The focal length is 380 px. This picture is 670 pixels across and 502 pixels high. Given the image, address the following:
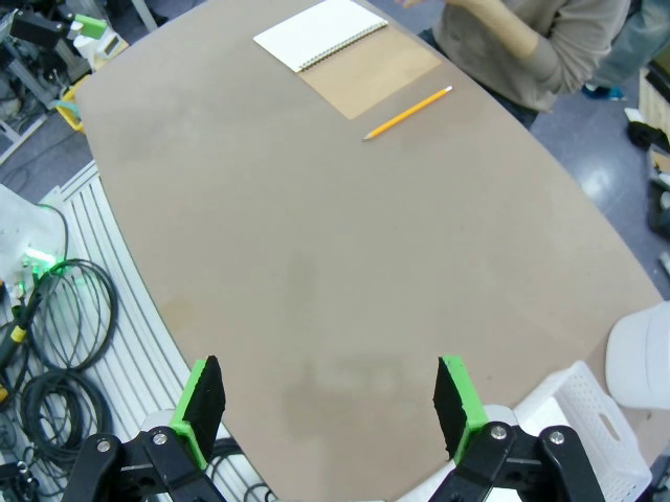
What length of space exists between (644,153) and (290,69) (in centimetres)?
193.6

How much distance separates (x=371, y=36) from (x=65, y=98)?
182.9 centimetres

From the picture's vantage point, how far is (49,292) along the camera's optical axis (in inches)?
24.99

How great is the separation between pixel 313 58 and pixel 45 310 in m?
0.724

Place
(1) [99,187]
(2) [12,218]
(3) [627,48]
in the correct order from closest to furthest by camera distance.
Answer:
1. (2) [12,218]
2. (1) [99,187]
3. (3) [627,48]

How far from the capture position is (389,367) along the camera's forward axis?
43.4cm

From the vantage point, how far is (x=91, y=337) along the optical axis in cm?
60.8

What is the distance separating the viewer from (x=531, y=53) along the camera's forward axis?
54.0 centimetres

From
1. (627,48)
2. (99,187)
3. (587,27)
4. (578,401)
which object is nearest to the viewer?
(578,401)

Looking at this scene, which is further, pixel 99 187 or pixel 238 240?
pixel 99 187

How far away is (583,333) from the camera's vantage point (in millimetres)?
424

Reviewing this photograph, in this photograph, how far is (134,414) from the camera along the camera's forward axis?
1.854 ft

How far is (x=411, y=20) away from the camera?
5.827ft

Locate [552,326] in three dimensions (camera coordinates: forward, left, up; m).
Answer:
(0.431, -0.280, -0.087)

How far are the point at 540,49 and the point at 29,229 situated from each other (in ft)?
3.313

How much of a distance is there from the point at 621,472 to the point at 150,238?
734mm

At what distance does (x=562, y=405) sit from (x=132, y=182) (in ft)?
2.279

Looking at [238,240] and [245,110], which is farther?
[245,110]

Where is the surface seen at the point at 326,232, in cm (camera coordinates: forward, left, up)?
(48.9, 1.1, 3.5)

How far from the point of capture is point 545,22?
51.9 centimetres

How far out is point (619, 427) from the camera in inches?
12.57

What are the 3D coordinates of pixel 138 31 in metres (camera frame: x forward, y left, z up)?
(1.969, 1.303, 1.514)

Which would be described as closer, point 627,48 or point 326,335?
point 326,335
